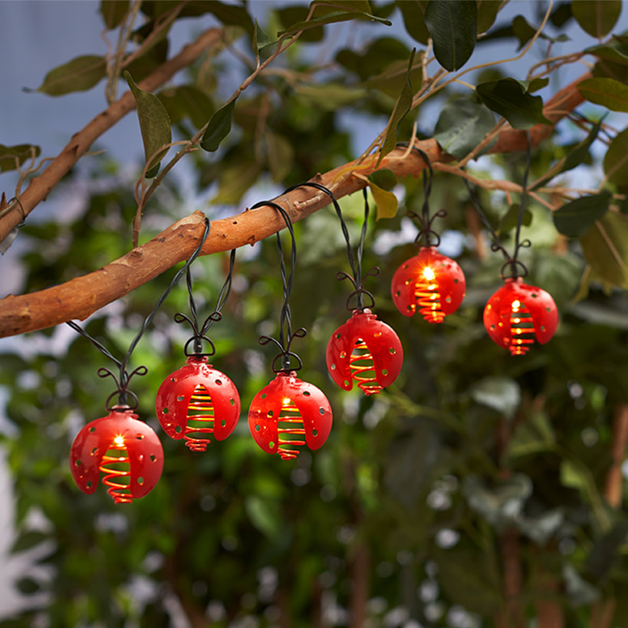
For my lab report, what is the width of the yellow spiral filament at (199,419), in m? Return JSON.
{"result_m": 0.015}
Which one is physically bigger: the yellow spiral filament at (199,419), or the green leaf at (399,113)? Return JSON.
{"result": "green leaf"}
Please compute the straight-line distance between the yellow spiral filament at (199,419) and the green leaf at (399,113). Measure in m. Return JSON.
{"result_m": 0.213}
